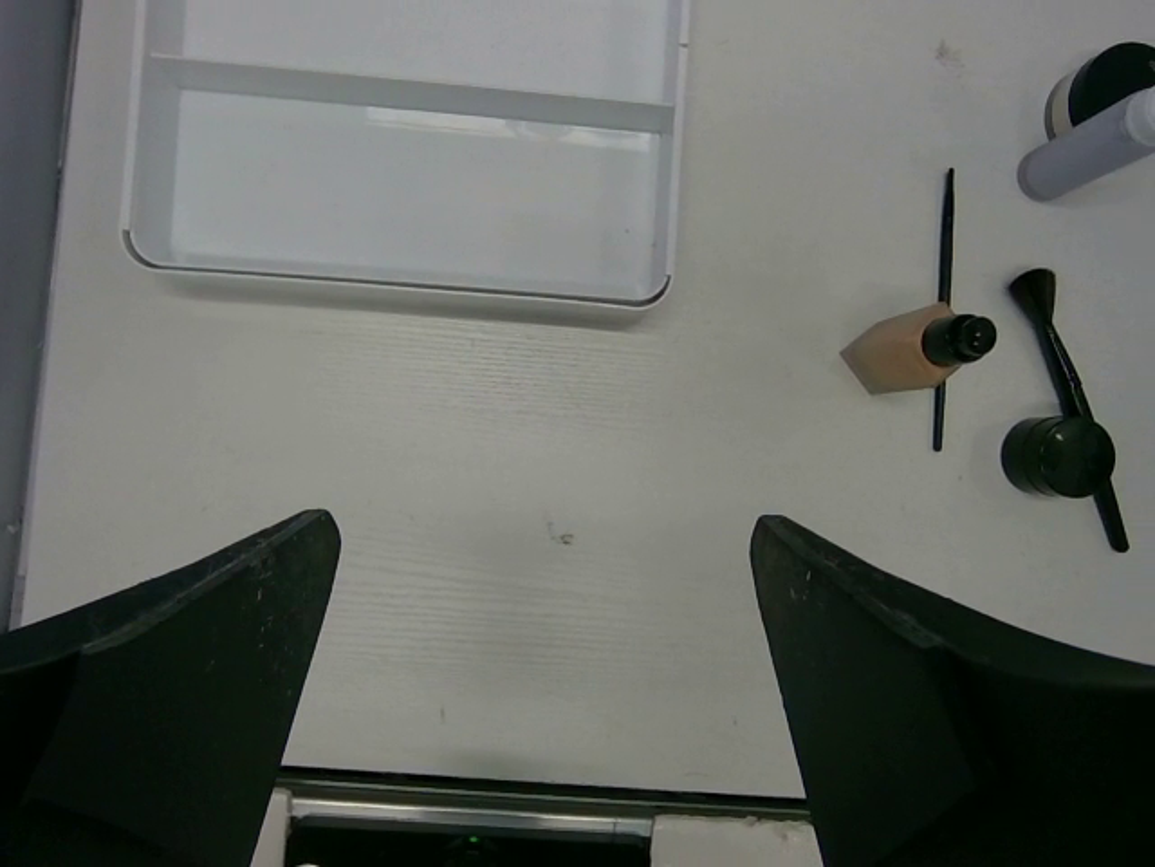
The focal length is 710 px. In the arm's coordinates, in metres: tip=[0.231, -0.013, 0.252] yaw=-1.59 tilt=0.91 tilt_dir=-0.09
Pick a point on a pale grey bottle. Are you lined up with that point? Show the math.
Pale grey bottle: at (1116, 136)
Where the gripper would land if lowered vertically: (519, 485)
Gap right in the image ≈ 0.290 m
Gap up in the image ≈ 0.175 m
Image right, in the arm's axes = (cos(yaw), sin(yaw)) = (cos(-1.59), sin(-1.59)) = (-0.019, -1.000)
Image up, in the arm's axes = (-sin(yaw), cos(yaw)) = (1.000, -0.019)
Move = gap right × image right + gap up × image up = 0.290 × (-0.019, -1.000) + 0.175 × (1.000, -0.019) = (0.169, -0.293) m
Goal = tip + move = (0.231, -0.013) + (0.169, -0.293) = (0.400, -0.306) m
Distance to move = √(0.169² + (-0.293)²) = 0.338 m
Lined up (within 0.02 m)? 0.338 ≥ 0.02, so no
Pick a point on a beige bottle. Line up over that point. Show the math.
Beige bottle: at (912, 351)
Where the gripper would land if lowered vertically: (519, 485)
Gap right in the image ≈ 0.186 m
Gap up in the image ≈ 0.067 m
Image right, in the arm's axes = (cos(yaw), sin(yaw)) = (cos(-1.59), sin(-1.59)) = (-0.019, -1.000)
Image up, in the arm's axes = (-sin(yaw), cos(yaw)) = (1.000, -0.019)
Move = gap right × image right + gap up × image up = 0.186 × (-0.019, -1.000) + 0.067 × (1.000, -0.019) = (0.063, -0.187) m
Goal = tip + move = (0.231, -0.013) + (0.063, -0.187) = (0.294, -0.200) m
Distance to move = √(0.063² + (-0.187)²) = 0.197 m
Lined up already (within 0.02 m)? 0.197 ≥ 0.02, so no
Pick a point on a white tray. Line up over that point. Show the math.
White tray: at (426, 145)
Where the gripper would land if lowered vertically: (519, 485)
Gap right in the image ≈ -0.053 m
Gap up in the image ≈ 0.183 m
Image right, in the arm's axes = (cos(yaw), sin(yaw)) = (cos(-1.59), sin(-1.59)) = (-0.019, -1.000)
Image up, in the arm's axes = (-sin(yaw), cos(yaw)) = (1.000, -0.019)
Move = gap right × image right + gap up × image up = -0.053 × (-0.019, -1.000) + 0.183 × (1.000, -0.019) = (0.184, 0.050) m
Goal = tip + move = (0.231, -0.013) + (0.184, 0.050) = (0.415, 0.037) m
Distance to move = √(0.184² + 0.050²) = 0.191 m
Lined up already (within 0.02 m)? 0.191 ≥ 0.02, so no
